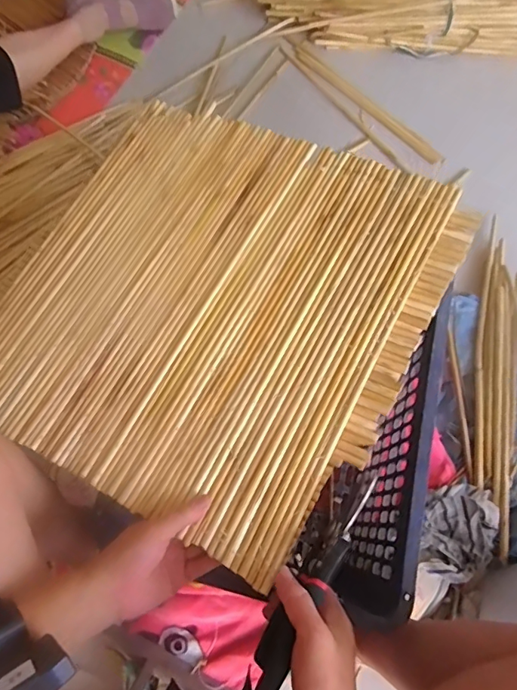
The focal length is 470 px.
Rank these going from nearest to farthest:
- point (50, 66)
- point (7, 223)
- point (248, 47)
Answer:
point (7, 223)
point (50, 66)
point (248, 47)

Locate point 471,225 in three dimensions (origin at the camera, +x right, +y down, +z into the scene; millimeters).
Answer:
(239, -134, 558)

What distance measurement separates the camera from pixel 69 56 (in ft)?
3.49

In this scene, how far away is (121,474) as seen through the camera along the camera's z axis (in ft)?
1.48

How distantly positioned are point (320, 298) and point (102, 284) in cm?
25.7

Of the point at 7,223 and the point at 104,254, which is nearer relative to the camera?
the point at 104,254

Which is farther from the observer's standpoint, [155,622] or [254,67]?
[254,67]

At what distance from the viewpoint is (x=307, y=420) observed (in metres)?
0.47

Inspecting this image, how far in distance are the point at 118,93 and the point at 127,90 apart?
22 millimetres

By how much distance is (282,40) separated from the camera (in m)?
1.12

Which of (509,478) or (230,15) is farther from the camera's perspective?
(230,15)

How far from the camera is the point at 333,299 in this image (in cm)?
52.2

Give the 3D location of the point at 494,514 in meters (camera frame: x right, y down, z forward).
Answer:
(0.354, 0.257, 0.713)

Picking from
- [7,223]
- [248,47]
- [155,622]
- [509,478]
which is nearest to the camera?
[155,622]

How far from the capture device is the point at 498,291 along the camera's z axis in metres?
0.90

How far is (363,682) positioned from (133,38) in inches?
53.17

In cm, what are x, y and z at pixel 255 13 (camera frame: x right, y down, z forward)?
(-1.1, -76.2, 113.5)

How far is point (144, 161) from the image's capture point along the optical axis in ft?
2.06

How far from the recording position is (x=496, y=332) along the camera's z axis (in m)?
0.87

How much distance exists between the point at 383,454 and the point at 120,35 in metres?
1.07

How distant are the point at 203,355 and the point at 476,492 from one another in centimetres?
50.5

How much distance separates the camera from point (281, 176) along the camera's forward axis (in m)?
0.60

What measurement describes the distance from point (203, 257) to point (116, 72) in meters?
0.78
